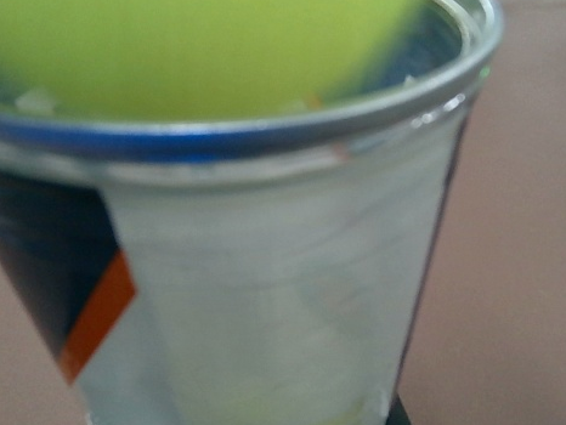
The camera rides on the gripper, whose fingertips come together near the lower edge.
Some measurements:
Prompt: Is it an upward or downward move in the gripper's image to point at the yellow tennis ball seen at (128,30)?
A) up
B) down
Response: A

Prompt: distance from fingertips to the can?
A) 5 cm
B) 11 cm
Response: B

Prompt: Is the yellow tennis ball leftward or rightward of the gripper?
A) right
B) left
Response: B

